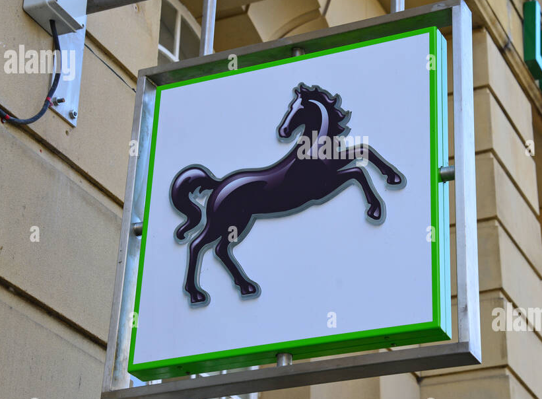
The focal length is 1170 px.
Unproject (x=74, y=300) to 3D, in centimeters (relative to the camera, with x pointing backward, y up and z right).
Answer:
(-503, -43, -84)

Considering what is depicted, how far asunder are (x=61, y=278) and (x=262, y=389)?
49.3 inches

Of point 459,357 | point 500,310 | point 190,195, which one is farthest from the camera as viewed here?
point 500,310

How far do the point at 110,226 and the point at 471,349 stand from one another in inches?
84.1

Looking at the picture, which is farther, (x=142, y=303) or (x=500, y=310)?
(x=500, y=310)

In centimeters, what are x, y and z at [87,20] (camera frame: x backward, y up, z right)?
(-554, 84, -86)

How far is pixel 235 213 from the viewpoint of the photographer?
442 centimetres

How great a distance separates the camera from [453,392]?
9.52 meters

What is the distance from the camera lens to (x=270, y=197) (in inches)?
173

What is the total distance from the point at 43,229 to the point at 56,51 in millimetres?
830

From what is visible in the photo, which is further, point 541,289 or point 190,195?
point 541,289

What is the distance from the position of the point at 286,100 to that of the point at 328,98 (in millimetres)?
190

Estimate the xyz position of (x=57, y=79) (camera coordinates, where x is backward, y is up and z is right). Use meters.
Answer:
(-5.15, 0.52, -0.93)

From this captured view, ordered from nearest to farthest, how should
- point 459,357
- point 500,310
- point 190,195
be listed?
point 459,357 → point 190,195 → point 500,310

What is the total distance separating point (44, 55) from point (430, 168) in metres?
1.90

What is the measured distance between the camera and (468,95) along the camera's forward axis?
4.41m

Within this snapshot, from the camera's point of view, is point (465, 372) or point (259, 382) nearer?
point (259, 382)

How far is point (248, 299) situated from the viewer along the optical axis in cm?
425

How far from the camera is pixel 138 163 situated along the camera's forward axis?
4803 mm

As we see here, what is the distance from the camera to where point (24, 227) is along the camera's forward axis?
482 centimetres

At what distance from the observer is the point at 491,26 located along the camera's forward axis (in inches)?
410

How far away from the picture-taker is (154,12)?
6154 millimetres

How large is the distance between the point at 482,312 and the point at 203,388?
5.62 meters
